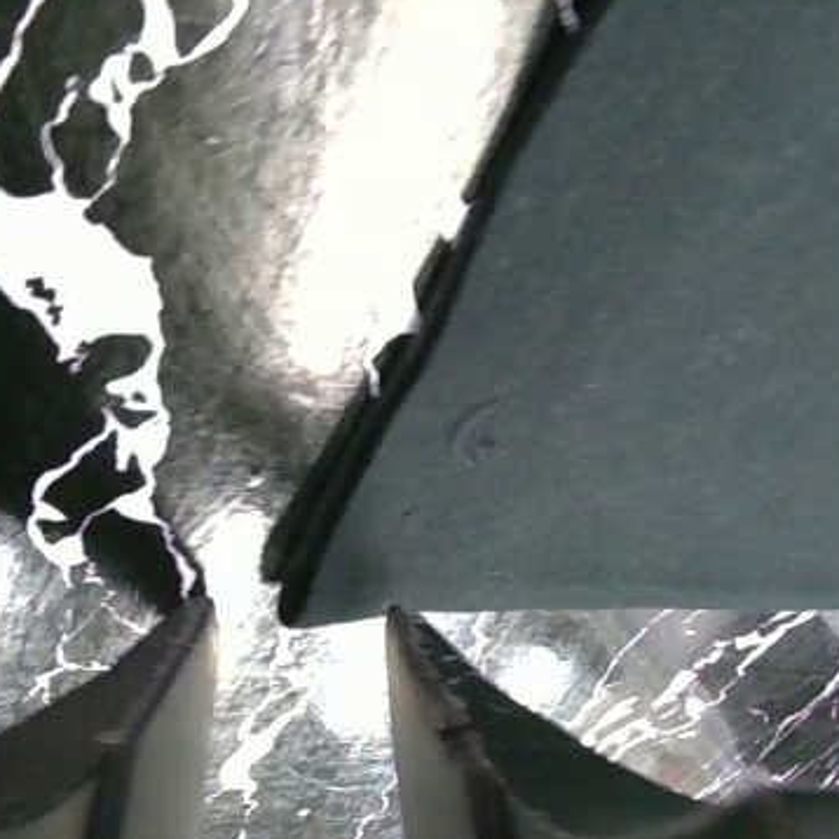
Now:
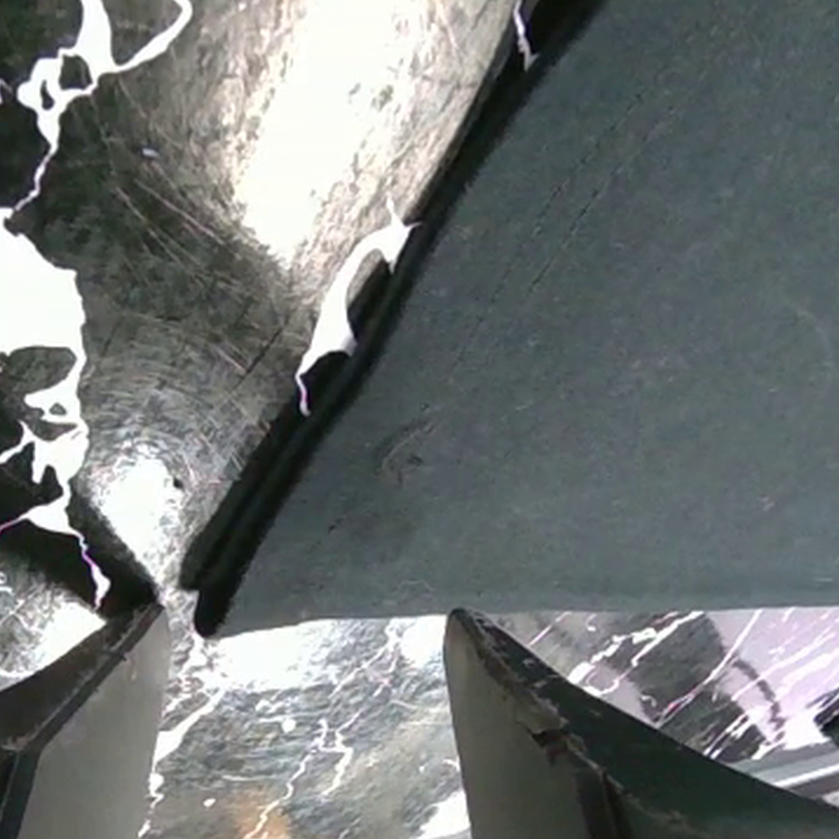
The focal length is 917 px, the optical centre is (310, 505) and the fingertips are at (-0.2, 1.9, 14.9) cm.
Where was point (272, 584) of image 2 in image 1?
[350, 573]
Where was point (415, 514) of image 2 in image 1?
[493, 500]
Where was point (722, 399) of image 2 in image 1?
[811, 375]
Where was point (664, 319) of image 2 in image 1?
[738, 289]
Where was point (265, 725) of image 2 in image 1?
[357, 730]
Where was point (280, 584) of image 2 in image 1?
[358, 573]
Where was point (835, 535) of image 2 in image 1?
out of view
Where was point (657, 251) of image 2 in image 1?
[724, 217]
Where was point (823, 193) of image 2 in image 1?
out of view
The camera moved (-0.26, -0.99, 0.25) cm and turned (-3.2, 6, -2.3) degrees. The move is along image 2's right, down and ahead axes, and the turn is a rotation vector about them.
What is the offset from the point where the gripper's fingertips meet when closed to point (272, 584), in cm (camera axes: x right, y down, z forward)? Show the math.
Match in image 1: (350, 573)
Lens distortion: small
Corrected for the turn = (350, 573) rotated by (3.2, -6, 2.3) degrees = (252, 521)
Shift in y = 521 - 584 = -63 px
Pixels from centre = 521 - 505 = 16 px
Depth = (focal length * move down - pixels from centre * move ahead) / shift = (917 * (-0.99) - 16 * 0.25) / (-63) = (-907.83 - 4) / (-63) = -911.83 / (-63) = 14.5 cm
Right of the camera = (x - centre x) * depth / focal length = (272 - 310) * 14.5 / 917 = -0.6 cm
Down from the camera = (y - centre y) * depth / focal length = (584 - 505) * 14.5 / 917 = 1.2 cm
Offset = (right, down, depth) - fingertips = (-0.6, 1.2, 14.5) - (-0.2, 1.9, 14.9) = (-0.4, -0.7, -0.4) cm
Between the fingers? yes
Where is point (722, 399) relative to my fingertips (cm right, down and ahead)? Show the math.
Match in image 1: (811, 375)
Lens distortion: small
Corrected for the turn = (811, 375) rotated by (3.2, -6, 2.3) degrees = (702, 348)
Shift in y = 348 - 399 = -51 px
Pixels from centre = 348 - 505 = -157 px
Depth = (focal length * move down - pixels from centre * move ahead) / shift = (917 * (-0.99) - (-157) * 0.25) / (-51) = (-907.83 - (-39.25)) / (-51) = -868.58 / (-51) = 17.0 cm
Right of the camera = (x - centre x) * depth / focal length = (722 - 310) * 17.0 / 917 = 7.6 cm
Down from the camera = (y - centre y) * depth / focal length = (399 - 505) * 17.0 / 917 = -2.0 cm
Offset = (right, down, depth) - fingertips = (7.6, -2.0, 17.0) - (-0.2, 1.9, 14.9) = (7.8, -3.9, 2.1) cm
Between the fingers? no
